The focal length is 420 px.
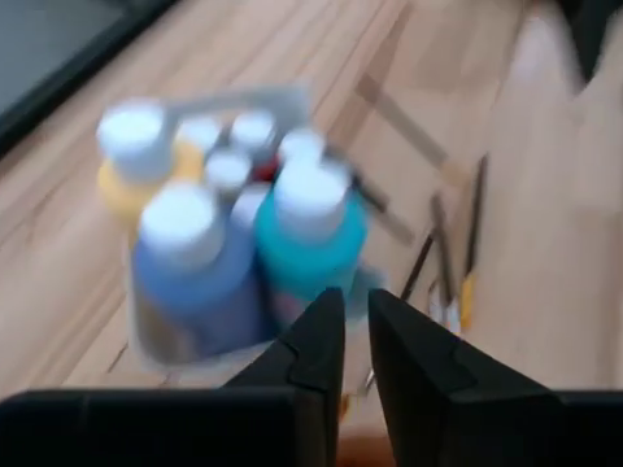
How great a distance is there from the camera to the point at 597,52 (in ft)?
0.626

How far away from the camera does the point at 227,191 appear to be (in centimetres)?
24.1

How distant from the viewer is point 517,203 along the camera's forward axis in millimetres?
367

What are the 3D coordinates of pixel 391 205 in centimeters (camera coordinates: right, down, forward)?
(6.9, -2.4, 36.1)

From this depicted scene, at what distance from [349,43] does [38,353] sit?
0.426m

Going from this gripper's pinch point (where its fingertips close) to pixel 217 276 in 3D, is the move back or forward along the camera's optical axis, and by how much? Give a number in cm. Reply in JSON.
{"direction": "forward", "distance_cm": 5.6}

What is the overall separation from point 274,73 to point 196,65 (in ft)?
0.276

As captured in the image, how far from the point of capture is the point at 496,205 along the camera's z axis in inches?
14.38

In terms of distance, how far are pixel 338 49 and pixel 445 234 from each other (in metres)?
0.256

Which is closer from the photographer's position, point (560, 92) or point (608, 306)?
point (608, 306)

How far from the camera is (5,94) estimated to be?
0.412 m

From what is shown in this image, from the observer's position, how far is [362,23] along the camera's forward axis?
1.648 feet

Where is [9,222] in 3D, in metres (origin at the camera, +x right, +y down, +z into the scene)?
(-0.245, -0.009, 0.342)

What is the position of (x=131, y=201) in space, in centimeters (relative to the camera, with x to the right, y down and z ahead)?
(-7.9, -1.4, 18.5)

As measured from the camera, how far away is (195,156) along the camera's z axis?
201 millimetres

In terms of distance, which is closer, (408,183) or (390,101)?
(408,183)

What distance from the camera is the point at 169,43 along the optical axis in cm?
47.1

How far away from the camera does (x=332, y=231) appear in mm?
171

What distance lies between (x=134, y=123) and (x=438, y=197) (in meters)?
0.267

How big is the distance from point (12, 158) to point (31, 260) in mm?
114

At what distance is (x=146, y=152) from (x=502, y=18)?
0.520 m

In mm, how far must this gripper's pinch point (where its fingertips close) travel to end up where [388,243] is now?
238

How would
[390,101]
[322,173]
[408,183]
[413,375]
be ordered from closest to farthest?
[413,375] < [322,173] < [408,183] < [390,101]

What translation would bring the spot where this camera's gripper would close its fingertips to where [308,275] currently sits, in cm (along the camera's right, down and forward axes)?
(-1.3, -0.3, 6.5)

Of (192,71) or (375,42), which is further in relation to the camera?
(375,42)

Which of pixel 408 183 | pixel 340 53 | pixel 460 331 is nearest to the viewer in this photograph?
pixel 460 331

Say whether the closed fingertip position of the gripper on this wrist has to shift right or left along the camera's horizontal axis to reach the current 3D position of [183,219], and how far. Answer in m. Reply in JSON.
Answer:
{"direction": "left", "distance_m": 0.057}
